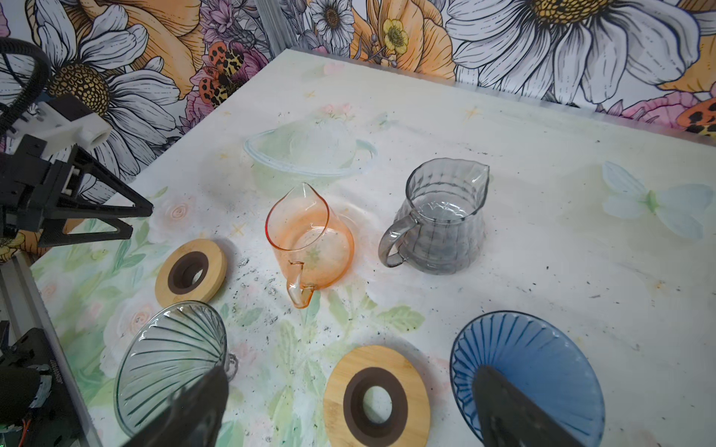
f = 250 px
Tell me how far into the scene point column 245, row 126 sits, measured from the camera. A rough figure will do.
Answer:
21in
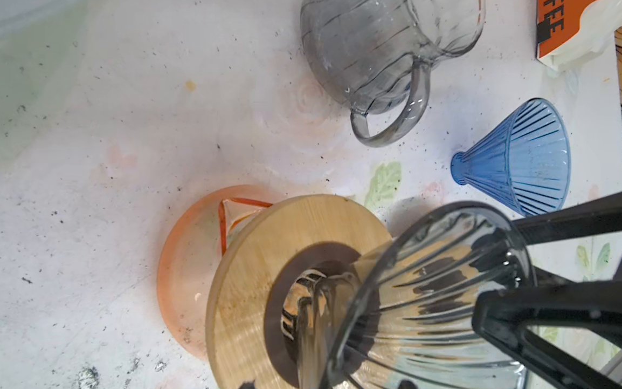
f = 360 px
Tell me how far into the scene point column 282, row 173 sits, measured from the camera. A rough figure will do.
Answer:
10in
